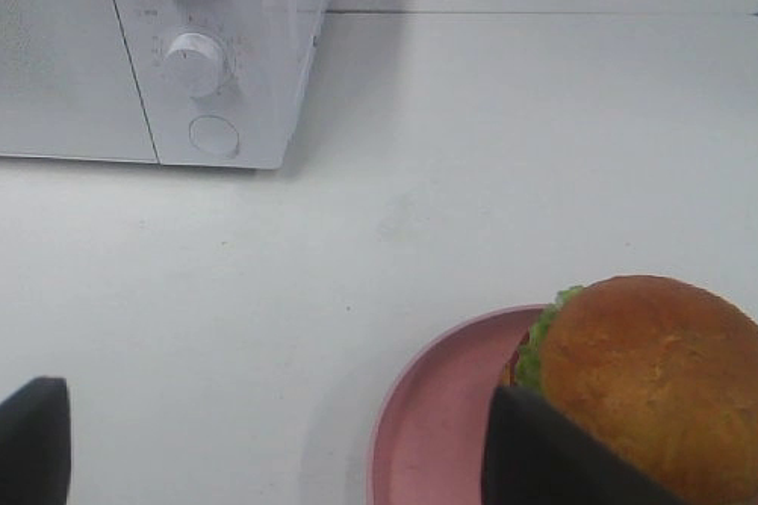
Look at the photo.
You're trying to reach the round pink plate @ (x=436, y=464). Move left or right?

Pretty sure it's right.

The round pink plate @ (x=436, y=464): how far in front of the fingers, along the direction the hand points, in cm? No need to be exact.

Estimated 22 cm.

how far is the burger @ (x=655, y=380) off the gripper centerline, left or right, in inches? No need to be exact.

6 in right, more or less.

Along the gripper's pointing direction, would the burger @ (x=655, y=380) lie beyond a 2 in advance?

yes

